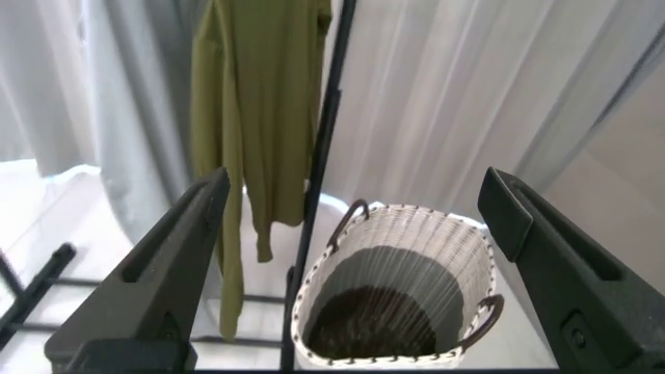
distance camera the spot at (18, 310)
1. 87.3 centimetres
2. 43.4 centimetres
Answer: 1
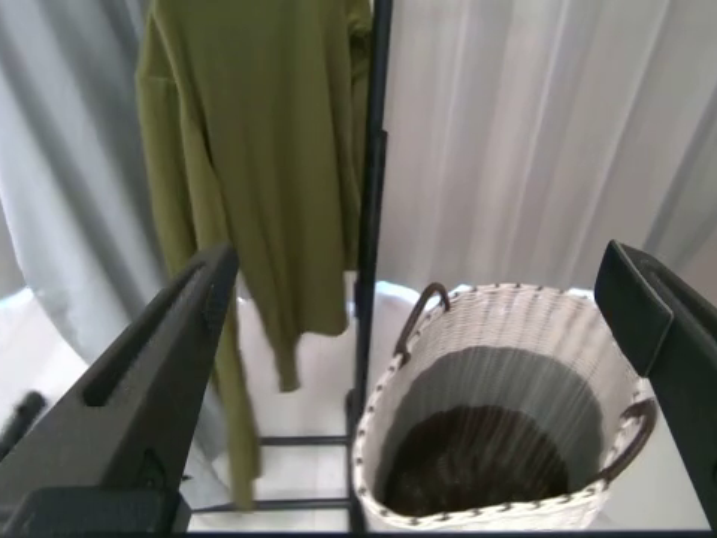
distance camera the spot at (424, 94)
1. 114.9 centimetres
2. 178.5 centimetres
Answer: 1
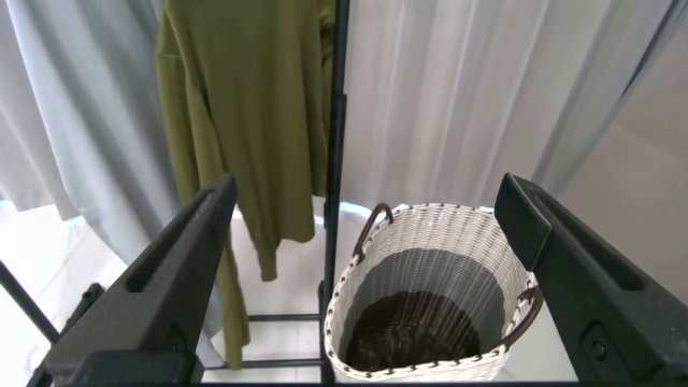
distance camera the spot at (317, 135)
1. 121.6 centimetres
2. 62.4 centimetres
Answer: 2
